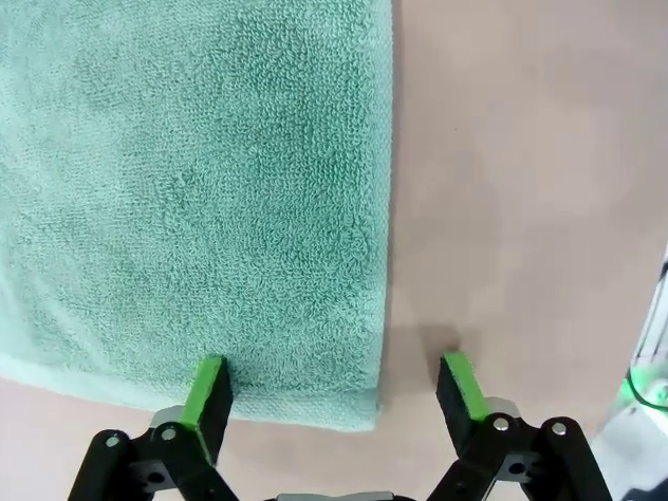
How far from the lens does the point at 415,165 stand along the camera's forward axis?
0.386ft

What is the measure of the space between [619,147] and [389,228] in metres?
0.095

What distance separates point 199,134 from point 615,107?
0.148m

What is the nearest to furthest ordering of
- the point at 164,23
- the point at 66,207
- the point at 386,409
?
the point at 164,23
the point at 66,207
the point at 386,409

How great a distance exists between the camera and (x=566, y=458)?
0.242 ft

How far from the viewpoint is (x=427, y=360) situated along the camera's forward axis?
142mm

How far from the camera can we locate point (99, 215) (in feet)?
0.410

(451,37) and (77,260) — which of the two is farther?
(77,260)

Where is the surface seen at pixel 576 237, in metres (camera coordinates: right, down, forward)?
(0.091, -0.005, 0.124)

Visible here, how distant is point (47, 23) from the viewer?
0.323 feet

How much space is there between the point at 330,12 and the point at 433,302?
0.340 ft

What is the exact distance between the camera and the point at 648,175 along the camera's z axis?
0.114 meters

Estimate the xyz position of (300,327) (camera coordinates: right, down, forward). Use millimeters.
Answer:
(-12, 28, 137)

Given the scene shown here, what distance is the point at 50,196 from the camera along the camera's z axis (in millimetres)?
122

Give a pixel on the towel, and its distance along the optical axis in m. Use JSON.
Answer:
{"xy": [209, 188], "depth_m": 0.121}

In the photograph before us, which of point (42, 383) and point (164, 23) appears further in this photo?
point (42, 383)

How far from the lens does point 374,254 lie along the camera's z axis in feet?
0.418

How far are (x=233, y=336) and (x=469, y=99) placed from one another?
118 mm
